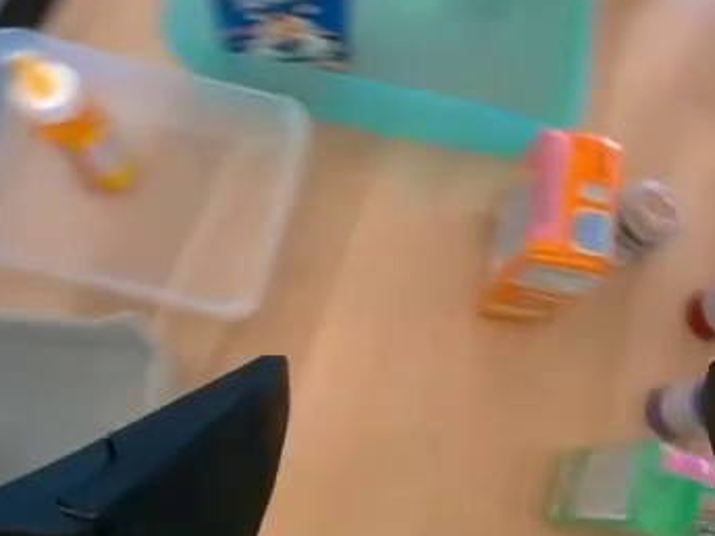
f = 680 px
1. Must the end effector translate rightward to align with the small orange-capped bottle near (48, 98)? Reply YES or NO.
NO
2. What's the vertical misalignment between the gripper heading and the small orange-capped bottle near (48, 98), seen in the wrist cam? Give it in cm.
2.3 up
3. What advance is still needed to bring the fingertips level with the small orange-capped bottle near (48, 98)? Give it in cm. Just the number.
23.9
